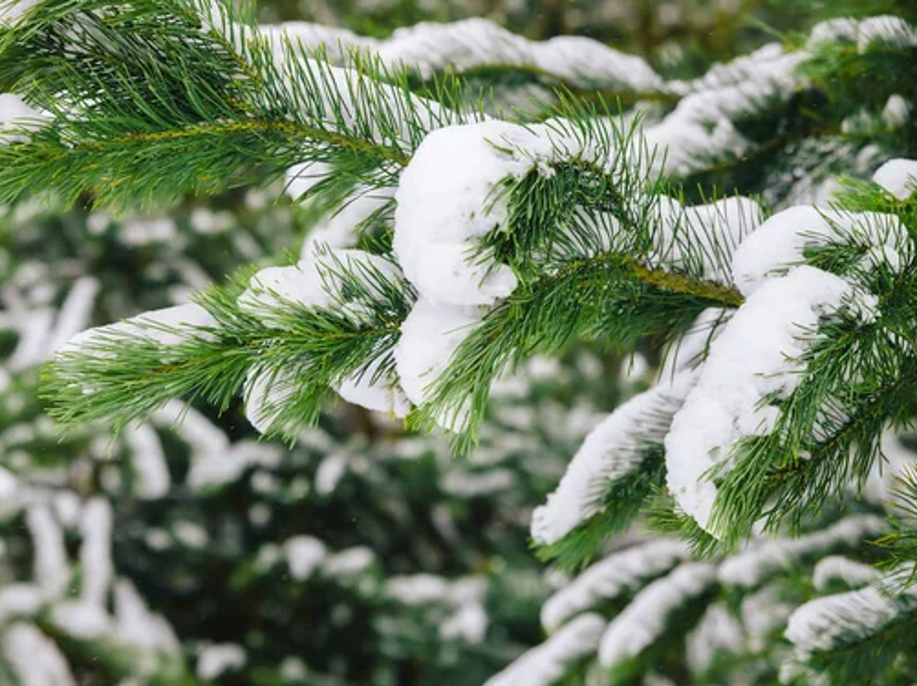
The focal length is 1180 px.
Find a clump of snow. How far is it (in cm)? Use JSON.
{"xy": [745, 381], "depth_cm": 78.5}
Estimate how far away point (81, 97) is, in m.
0.830
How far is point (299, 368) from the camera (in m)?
0.844
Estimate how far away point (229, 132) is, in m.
0.848
